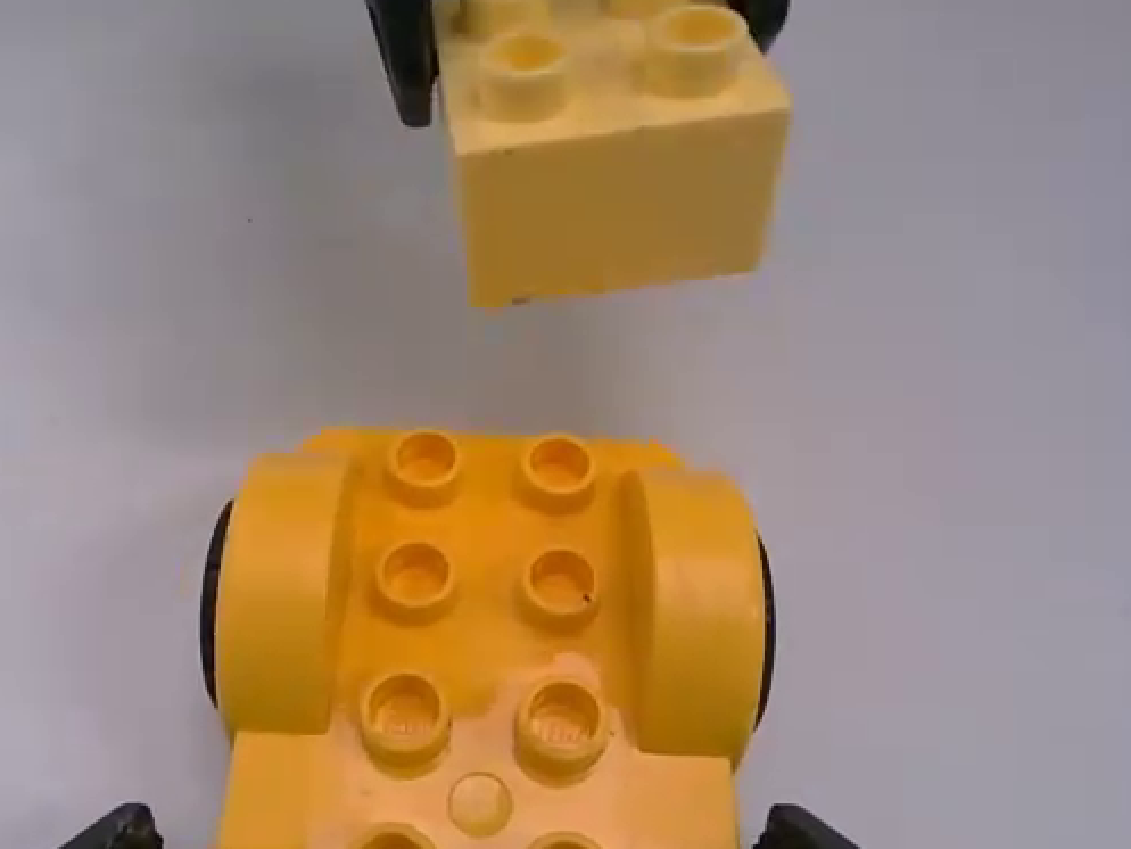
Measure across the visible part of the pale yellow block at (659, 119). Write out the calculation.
Real size ~ 3.1 cm
Edges: (451, 147), (787, 103)
Size in pixels = sqrt((787 - 451)**2 + (147 - 103)**2) = 339 px
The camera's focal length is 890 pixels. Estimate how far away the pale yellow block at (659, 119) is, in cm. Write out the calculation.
Depth = focal length * real size / size in pixels = 890 * 3.1 / 339 = 8.1 cm
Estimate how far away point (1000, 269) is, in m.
0.164
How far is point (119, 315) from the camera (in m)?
0.154
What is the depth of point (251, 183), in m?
0.174
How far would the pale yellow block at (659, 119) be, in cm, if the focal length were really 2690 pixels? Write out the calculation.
Depth = focal length * real size / size in pixels = 2690 * 3.1 / 339 = 24.6 cm
